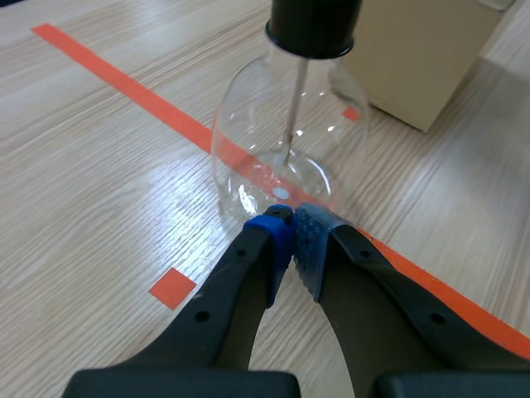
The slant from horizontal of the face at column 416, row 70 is 89 degrees.
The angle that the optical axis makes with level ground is 55 degrees.
